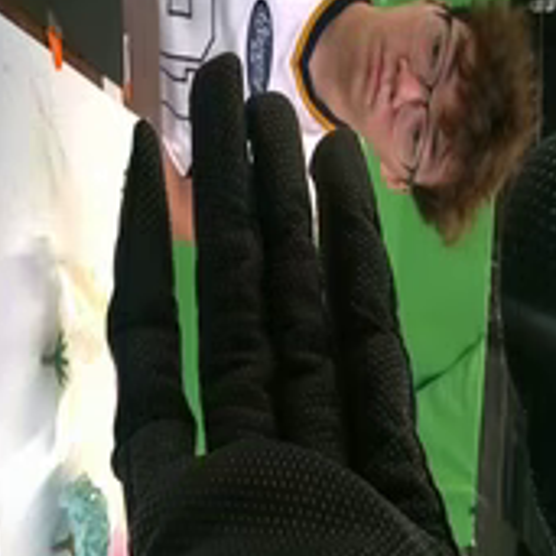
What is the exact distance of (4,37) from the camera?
0.597 ft

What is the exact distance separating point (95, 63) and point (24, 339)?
14.4cm

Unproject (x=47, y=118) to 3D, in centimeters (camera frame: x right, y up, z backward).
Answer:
(-13.7, 5.3, -21.5)

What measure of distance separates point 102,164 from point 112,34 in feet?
0.23

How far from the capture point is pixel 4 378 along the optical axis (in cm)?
17.6

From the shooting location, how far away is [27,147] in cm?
19.7

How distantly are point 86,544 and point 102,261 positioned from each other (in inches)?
4.93

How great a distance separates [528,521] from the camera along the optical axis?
2297 mm

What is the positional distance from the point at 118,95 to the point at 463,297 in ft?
4.43

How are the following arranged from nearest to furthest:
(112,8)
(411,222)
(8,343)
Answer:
1. (8,343)
2. (112,8)
3. (411,222)

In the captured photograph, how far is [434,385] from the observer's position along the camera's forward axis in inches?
53.13

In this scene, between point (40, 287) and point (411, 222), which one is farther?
point (411, 222)

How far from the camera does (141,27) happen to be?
394 millimetres

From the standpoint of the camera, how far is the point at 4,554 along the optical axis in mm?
172

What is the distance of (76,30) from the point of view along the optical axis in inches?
9.98

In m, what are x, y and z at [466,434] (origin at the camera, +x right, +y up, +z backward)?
(0.691, -0.324, -1.350)

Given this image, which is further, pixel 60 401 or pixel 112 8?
pixel 112 8

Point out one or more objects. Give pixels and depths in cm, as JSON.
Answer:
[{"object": "pale blue flower", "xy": [86, 541], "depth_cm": 20.5}, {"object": "small green sprig", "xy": [56, 359], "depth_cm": 21.9}]
